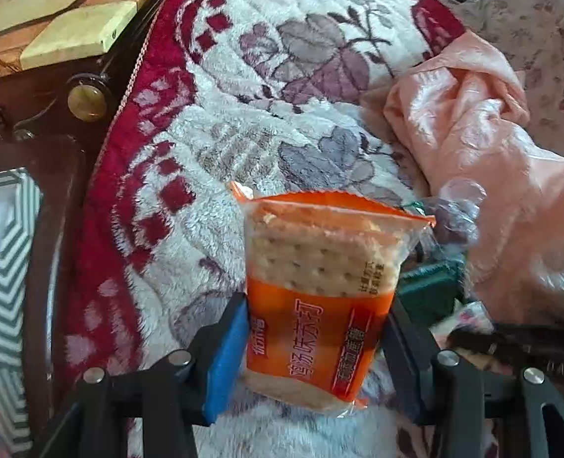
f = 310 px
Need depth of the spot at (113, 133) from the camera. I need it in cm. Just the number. 27.2
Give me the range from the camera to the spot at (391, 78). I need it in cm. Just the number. 35.3
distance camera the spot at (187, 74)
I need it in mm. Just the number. 318
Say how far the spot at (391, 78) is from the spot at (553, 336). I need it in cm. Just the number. 35.5
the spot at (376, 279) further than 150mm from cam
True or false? false
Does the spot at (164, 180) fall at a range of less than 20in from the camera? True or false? true
